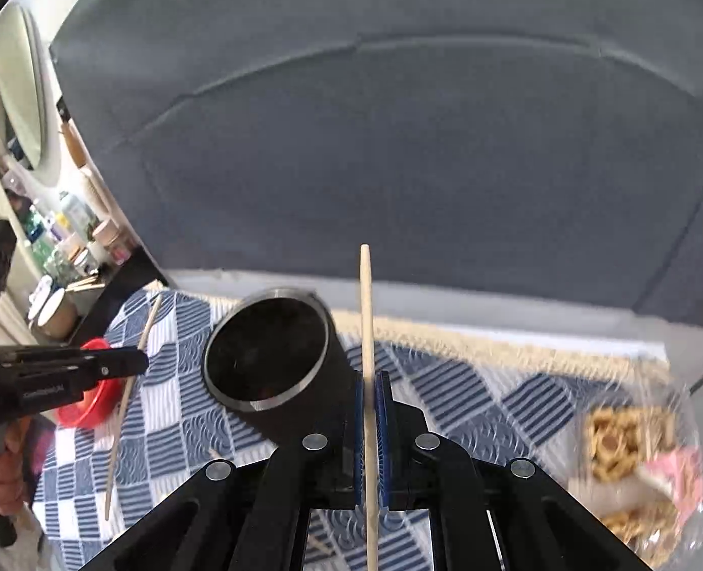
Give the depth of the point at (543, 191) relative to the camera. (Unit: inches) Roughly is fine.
10 in.
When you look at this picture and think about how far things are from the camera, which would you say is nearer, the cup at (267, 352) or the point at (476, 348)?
The cup at (267, 352).
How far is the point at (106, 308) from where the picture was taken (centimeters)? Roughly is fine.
52 cm.
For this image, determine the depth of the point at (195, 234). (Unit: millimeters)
496 mm.
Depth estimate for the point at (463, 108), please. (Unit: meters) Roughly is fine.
0.23 m.
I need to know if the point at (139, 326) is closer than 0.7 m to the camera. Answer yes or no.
Yes.
